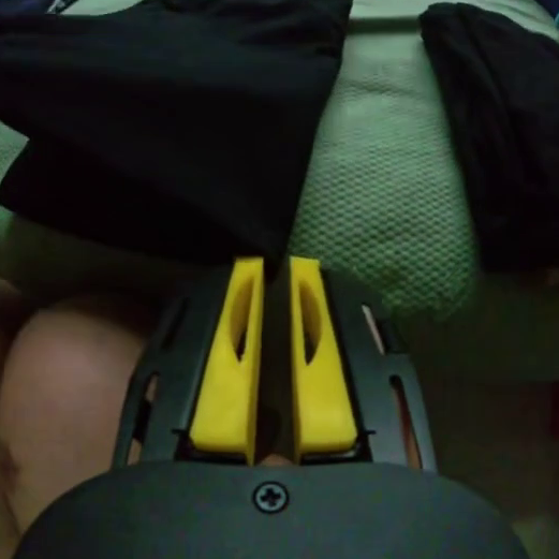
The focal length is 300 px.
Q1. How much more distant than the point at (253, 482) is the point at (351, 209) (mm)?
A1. 178 mm

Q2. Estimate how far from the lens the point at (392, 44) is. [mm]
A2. 298 mm

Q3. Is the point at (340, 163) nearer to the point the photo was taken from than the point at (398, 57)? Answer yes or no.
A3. yes

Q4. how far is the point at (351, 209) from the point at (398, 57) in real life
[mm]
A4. 242 mm

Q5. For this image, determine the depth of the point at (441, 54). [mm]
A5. 246 mm

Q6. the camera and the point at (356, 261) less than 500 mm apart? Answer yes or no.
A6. yes

